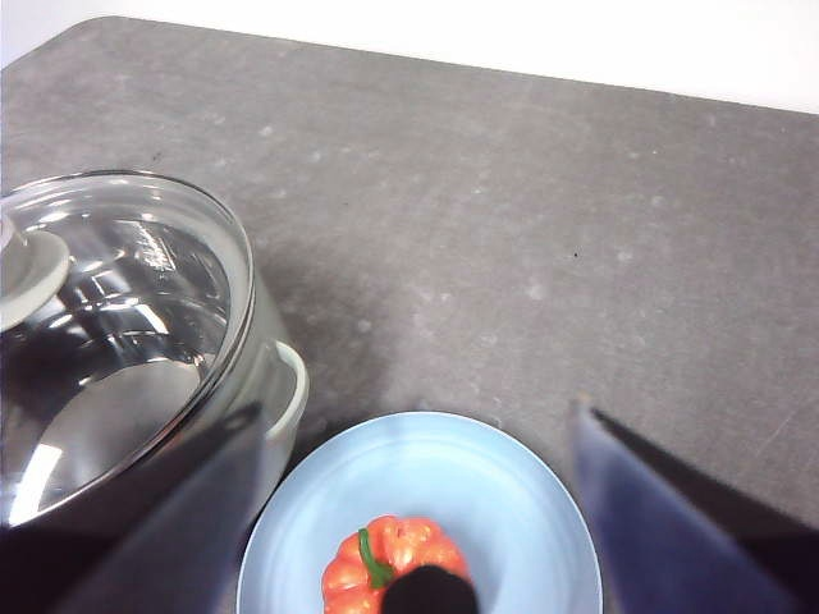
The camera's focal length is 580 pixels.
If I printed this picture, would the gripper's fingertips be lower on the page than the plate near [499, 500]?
Nope.
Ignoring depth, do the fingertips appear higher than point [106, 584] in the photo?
Yep.
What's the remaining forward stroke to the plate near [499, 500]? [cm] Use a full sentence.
Along the tool axis, the plate near [499, 500] sits beyond the tool tip by 17.9 centimeters.
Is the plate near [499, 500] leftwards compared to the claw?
nope
